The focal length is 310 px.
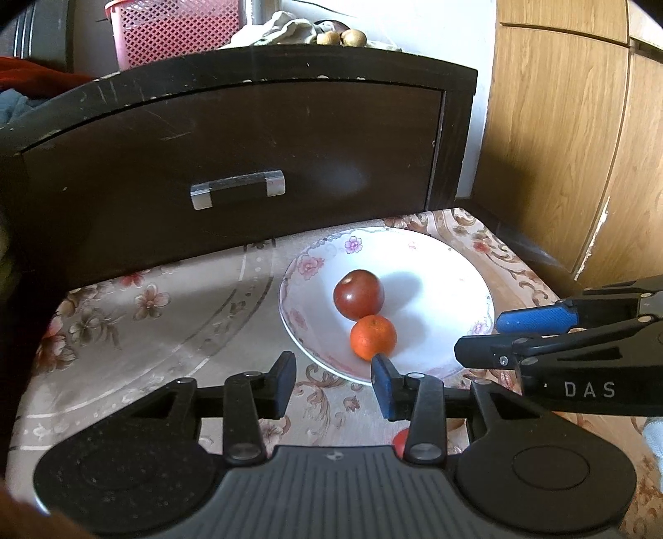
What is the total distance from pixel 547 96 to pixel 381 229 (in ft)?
2.165

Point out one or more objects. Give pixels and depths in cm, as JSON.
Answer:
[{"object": "plate", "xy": [452, 265], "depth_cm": 28.9}, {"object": "plum", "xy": [359, 294], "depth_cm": 24.3}]

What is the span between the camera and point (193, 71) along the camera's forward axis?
19.5 cm

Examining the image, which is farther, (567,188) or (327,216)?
(567,188)

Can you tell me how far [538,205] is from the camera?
66.2 centimetres

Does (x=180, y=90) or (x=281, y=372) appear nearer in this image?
(x=281, y=372)

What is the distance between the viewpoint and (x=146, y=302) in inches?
10.84

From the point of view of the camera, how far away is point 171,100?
206 mm

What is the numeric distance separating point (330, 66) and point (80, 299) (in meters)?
0.360

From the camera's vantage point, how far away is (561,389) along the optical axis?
8.6 cm

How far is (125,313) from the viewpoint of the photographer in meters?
0.264

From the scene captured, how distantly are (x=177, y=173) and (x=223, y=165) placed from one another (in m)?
0.046

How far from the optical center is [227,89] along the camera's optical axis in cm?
22.0

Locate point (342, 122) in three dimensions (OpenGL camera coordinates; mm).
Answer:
(9, 163, -277)

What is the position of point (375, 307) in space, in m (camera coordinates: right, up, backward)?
(0.034, -0.017, -0.249)

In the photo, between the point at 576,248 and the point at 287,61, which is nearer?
the point at 287,61

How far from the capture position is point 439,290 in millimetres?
286

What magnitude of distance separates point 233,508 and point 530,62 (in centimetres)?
93.7
